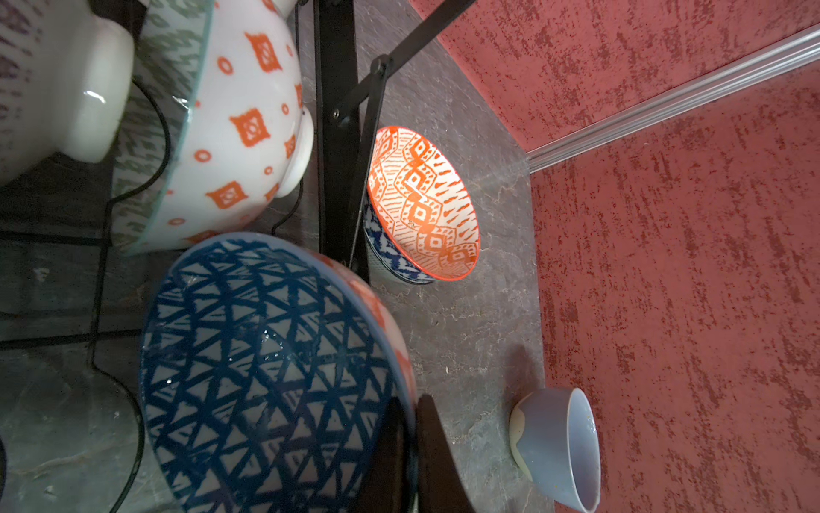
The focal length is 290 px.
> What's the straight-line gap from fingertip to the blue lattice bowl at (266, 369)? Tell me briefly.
I estimate 8.6 cm.
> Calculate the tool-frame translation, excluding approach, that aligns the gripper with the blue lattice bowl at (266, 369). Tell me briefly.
Move the gripper 6.8 cm left and 2.8 cm down.
